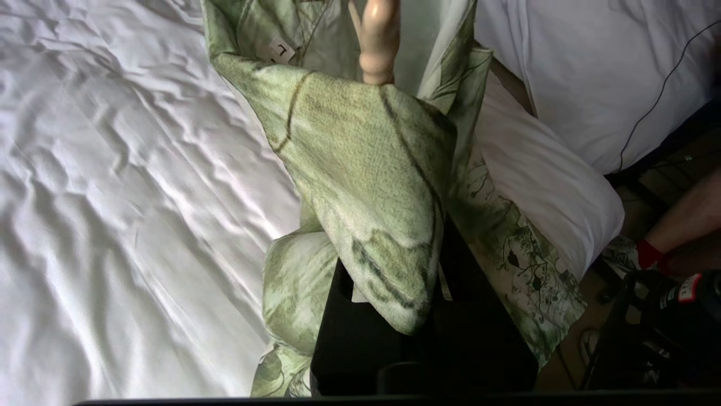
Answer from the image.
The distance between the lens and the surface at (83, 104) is 420 millimeters.
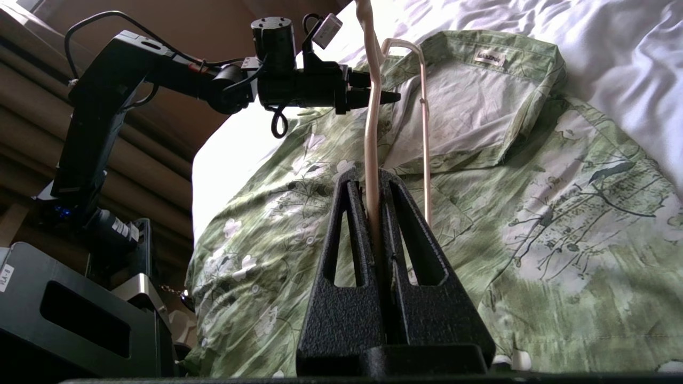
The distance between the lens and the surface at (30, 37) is 1153 millimeters.
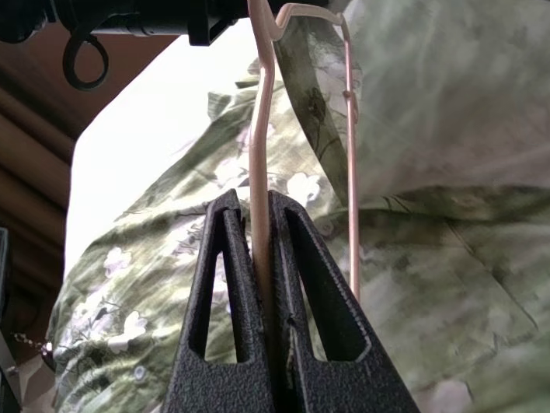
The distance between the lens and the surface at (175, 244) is 511 millimeters.
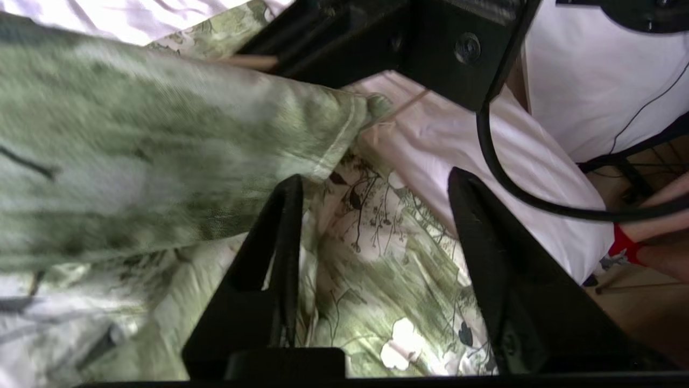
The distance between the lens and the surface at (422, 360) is 326 millimeters.
